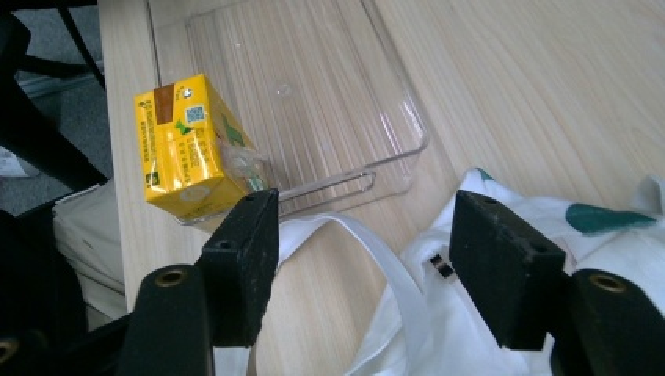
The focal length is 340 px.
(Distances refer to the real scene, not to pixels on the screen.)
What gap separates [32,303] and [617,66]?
22.07 inches

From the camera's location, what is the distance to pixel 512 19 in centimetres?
31.0

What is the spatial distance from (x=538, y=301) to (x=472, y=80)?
264 mm

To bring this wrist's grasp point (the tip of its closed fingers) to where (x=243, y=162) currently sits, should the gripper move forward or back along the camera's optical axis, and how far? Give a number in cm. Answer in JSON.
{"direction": "forward", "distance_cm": 8.9}

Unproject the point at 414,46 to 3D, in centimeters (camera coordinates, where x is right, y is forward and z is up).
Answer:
(7.7, 31.1, 13.1)

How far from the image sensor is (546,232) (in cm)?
17.6

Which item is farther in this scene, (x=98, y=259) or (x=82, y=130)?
(x=82, y=130)

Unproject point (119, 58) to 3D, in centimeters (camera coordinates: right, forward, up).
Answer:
(-21.6, 34.5, 13.3)

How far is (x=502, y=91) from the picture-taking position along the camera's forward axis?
0.286m

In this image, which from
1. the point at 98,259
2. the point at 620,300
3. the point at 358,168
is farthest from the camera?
the point at 98,259

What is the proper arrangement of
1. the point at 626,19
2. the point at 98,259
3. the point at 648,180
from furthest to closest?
the point at 98,259, the point at 626,19, the point at 648,180

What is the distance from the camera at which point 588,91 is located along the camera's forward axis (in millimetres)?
277

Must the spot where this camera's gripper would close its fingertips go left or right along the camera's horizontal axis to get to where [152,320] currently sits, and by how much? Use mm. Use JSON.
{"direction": "left", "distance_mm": 37}

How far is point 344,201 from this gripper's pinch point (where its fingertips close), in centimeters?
15.6

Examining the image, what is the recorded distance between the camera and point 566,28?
30.0cm

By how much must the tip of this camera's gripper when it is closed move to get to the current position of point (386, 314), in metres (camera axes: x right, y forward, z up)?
(0.025, 0.094, -0.068)

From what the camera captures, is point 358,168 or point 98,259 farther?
point 98,259

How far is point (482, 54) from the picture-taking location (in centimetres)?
30.0

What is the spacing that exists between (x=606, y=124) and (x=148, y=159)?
0.324 metres

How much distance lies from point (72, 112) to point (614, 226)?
54.20 inches

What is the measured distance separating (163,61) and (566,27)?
0.379 m

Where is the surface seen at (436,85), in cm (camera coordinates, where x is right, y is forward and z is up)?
(9.2, 29.5, 9.0)

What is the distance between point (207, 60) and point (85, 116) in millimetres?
1018

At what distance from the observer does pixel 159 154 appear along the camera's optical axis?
0.167 m

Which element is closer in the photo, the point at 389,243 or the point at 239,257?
the point at 239,257

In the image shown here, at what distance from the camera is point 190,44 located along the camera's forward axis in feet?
1.119

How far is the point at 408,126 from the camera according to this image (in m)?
0.284
